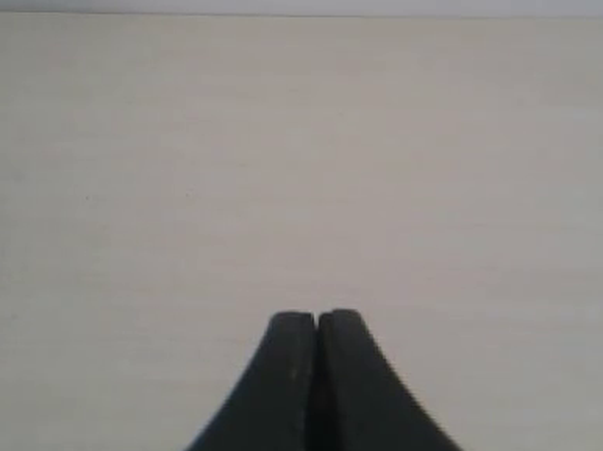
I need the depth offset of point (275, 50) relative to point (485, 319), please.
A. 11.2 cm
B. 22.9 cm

B

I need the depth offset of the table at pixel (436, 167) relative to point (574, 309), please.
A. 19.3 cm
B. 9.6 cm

B

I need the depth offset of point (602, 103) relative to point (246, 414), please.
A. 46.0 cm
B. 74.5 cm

A

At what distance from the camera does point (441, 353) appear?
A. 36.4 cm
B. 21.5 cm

A

